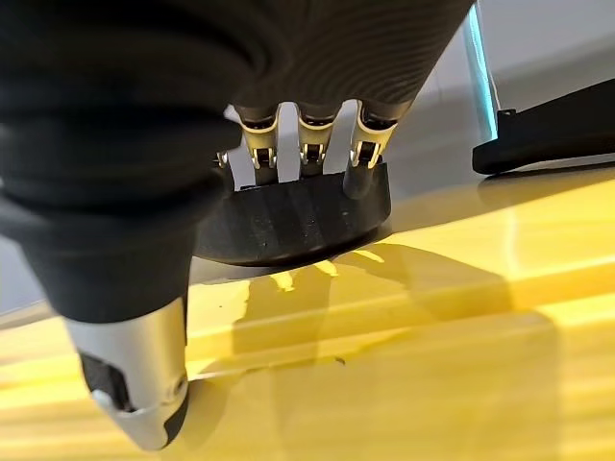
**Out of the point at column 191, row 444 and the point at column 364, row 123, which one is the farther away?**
the point at column 364, row 123

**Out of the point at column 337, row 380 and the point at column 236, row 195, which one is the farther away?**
the point at column 236, row 195

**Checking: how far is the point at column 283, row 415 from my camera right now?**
8.2 cm

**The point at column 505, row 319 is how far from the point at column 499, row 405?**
2.0 cm

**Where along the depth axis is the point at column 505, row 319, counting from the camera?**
7.6 cm

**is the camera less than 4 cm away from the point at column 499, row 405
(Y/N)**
N

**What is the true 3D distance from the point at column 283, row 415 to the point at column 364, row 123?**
11.3 cm

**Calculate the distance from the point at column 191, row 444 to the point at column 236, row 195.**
10.5 cm

